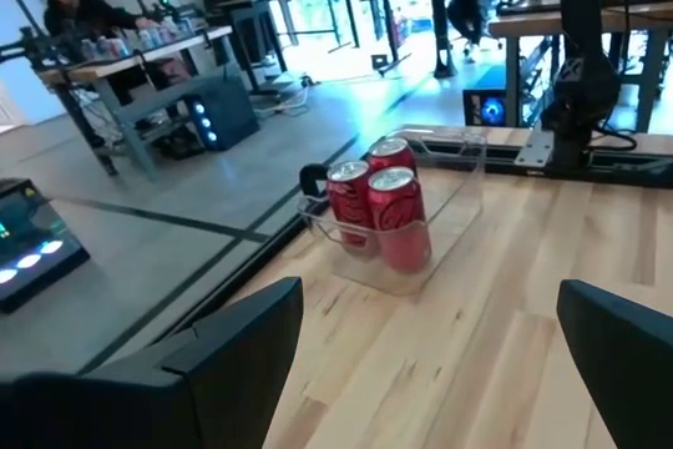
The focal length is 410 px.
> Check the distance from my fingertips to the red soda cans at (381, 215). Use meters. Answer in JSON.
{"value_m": 0.371}
